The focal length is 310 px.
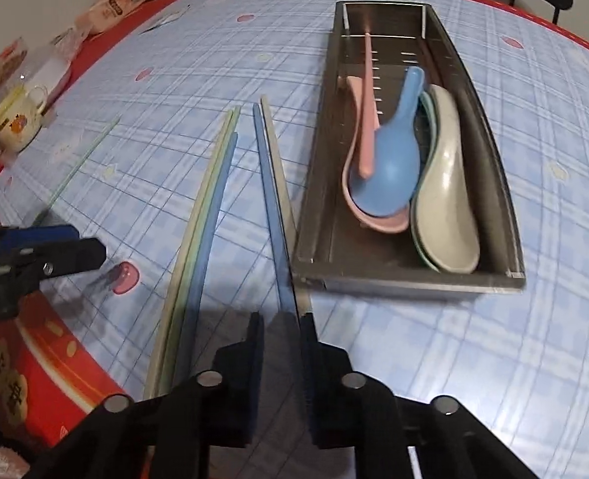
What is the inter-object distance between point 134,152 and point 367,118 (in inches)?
8.03

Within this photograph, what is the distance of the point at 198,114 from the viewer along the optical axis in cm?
24.7

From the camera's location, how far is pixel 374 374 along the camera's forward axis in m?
0.131

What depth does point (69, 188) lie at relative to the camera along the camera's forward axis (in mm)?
246

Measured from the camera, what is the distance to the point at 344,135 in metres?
0.186

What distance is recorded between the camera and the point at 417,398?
0.399 feet

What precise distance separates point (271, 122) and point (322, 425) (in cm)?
20.4

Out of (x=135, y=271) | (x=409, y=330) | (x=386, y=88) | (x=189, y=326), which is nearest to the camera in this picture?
(x=409, y=330)

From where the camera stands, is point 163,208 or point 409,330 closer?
point 409,330

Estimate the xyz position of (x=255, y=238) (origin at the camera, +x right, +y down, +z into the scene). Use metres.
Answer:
(-0.022, 0.000, 0.177)

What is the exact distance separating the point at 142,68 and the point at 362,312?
1.343 ft

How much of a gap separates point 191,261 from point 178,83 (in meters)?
0.222

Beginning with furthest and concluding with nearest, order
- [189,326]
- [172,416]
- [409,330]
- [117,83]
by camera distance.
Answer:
[117,83] → [189,326] → [409,330] → [172,416]

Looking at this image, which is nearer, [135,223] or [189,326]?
[189,326]

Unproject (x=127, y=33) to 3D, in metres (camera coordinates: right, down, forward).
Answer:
(-0.347, -0.441, 0.467)

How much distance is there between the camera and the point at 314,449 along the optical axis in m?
0.119

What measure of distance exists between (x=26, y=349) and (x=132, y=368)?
132 mm

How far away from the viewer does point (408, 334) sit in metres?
0.137

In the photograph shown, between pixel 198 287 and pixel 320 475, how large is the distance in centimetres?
12.2

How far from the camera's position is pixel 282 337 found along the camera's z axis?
0.485 ft

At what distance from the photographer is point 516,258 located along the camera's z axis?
0.335 ft

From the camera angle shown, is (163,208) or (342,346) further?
(163,208)

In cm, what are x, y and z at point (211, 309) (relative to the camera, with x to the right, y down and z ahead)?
(-4.5, 3.9, 16.1)
